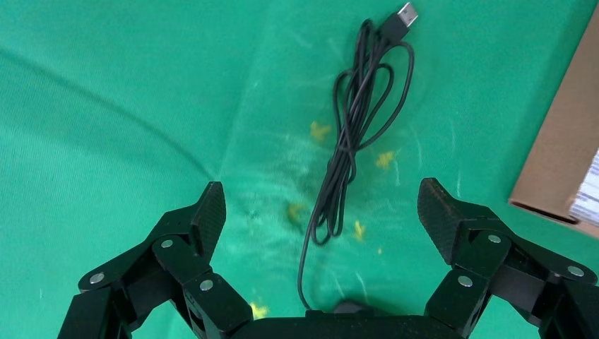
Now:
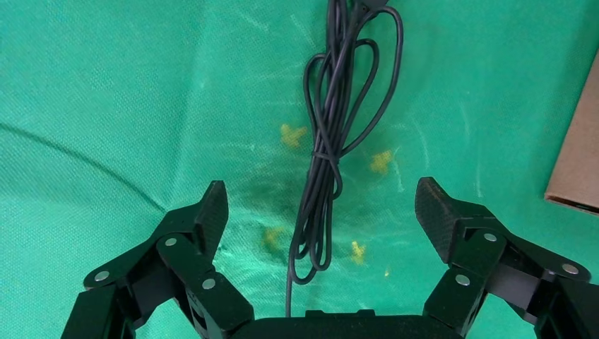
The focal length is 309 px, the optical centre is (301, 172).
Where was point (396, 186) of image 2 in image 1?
[394, 181]
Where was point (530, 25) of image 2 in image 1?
[508, 65]
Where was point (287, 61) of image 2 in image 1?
[322, 73]
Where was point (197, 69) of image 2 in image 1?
[253, 72]
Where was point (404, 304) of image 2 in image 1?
[392, 277]
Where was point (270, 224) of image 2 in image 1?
[293, 200]
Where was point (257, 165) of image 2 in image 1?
[289, 152]
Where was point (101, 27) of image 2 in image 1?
[185, 32]
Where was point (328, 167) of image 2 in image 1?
[346, 158]
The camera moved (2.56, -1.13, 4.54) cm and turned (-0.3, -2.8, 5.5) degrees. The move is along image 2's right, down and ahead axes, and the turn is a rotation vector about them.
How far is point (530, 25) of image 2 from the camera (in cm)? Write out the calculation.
Match in image 1: (508, 65)
Lens distortion: small
With the camera's turn undone = (508, 65) rotated by (0.3, 2.8, -5.5) degrees = (519, 39)
Parallax in y = 39 − 25 = 14 px
Pixels from centre = 39 − 172 = -133 px
Depth = (focal length × move down − pixels from centre × move ahead) ÷ parallax = (309 × (-1.13) − (-133) × 4.54) ÷ 14 = (-349.17 − (-603.82)) ÷ 14 = 254.65 ÷ 14 = 18.2 cm
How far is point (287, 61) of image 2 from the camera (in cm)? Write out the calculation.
Match in image 1: (322, 73)
Lens distortion: small
With the camera's turn undone = (322, 73) rotated by (0.3, 2.8, -5.5) degrees = (328, 69)
Parallax in x = 328 − 287 = 41 px
Pixels from centre = 328 − 301 = 27 px
Depth = (focal length × move right − pixels from centre × move ahead) ÷ parallax = (309 × 2.56 − 27 × 4.54) ÷ 41 = (791.04 − 122.58) ÷ 41 = 668.46 ÷ 41 = 16.3 cm
